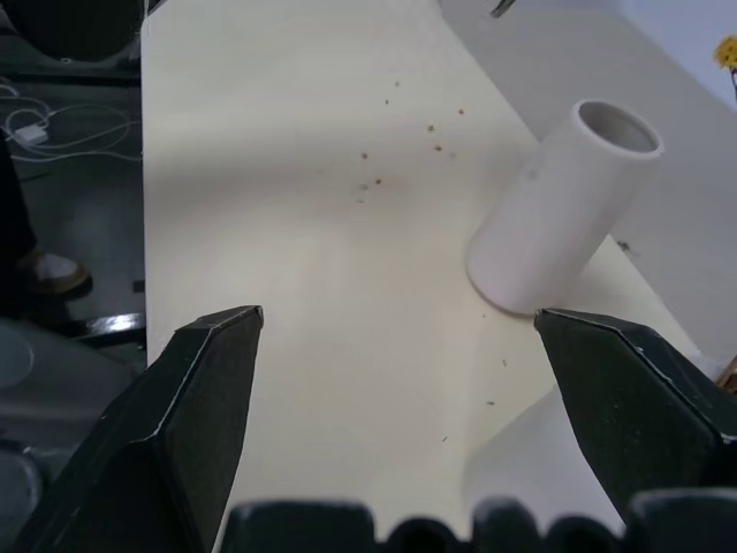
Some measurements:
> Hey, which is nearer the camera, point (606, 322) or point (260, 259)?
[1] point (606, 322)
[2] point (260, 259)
[1] point (606, 322)
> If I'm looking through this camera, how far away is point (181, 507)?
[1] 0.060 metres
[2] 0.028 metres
[1] 0.060 metres
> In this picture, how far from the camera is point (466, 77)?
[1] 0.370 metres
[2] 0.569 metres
[2] 0.569 metres
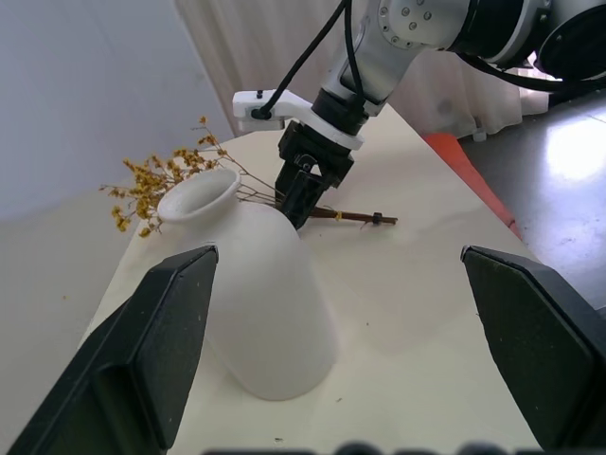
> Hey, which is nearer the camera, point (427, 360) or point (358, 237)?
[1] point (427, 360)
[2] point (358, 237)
[1] point (427, 360)
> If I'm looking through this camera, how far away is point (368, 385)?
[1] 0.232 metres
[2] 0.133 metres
[1] 0.232 metres
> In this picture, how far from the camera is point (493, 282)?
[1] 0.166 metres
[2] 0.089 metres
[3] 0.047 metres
[2] 0.089 metres
